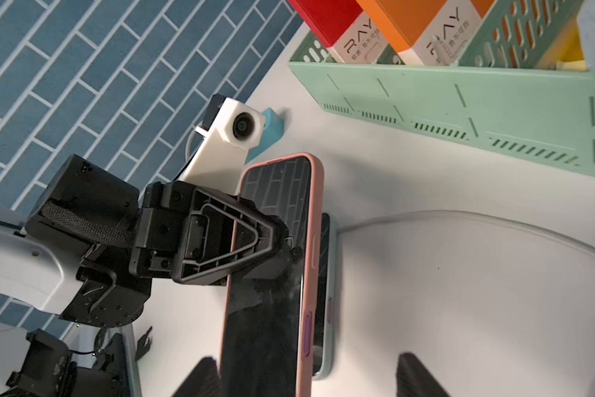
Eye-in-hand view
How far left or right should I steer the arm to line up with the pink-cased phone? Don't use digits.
right: one centimetre

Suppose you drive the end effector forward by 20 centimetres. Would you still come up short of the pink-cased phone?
no

